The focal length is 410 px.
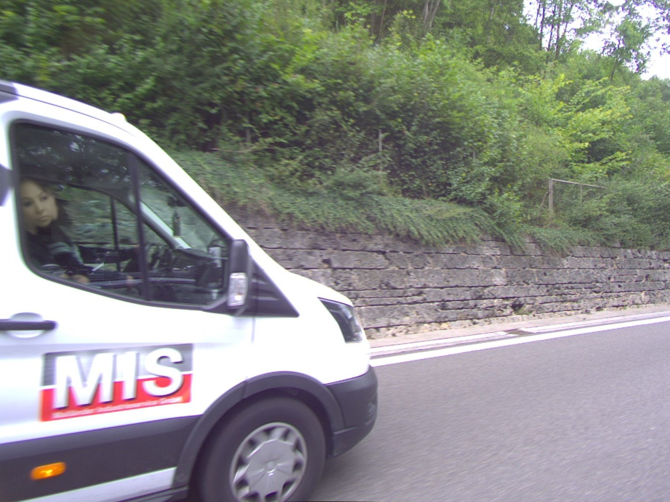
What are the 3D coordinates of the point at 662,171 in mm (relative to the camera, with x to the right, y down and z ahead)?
(12272, -2856, 15547)

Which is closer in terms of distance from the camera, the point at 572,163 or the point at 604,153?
the point at 604,153

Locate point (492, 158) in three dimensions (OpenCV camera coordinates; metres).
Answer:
(4.01, -2.25, 10.52)

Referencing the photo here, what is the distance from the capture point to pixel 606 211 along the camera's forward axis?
1258 centimetres

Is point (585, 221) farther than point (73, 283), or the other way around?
point (585, 221)

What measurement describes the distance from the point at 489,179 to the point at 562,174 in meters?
5.09

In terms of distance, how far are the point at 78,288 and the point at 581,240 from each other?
12.4 m

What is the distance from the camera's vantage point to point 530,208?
423 inches

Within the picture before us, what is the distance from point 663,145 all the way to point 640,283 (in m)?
10.0

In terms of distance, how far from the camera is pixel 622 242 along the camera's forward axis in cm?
1281

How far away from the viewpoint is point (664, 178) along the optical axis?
47.1 feet

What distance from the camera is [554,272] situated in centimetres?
1043

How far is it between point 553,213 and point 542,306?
3.10 m

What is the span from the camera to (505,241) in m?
9.58

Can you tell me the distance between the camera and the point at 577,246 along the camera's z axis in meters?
11.3

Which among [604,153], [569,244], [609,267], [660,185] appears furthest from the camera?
[660,185]

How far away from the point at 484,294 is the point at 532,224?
10.8 feet

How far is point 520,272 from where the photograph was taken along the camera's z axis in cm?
965

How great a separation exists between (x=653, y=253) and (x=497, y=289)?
848 cm

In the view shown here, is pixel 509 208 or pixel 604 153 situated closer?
pixel 509 208

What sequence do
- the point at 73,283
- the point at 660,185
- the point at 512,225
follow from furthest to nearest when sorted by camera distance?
1. the point at 660,185
2. the point at 512,225
3. the point at 73,283

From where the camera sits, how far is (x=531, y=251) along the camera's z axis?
33.2 ft

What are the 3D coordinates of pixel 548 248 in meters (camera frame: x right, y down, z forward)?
(5.40, -0.07, 10.48)
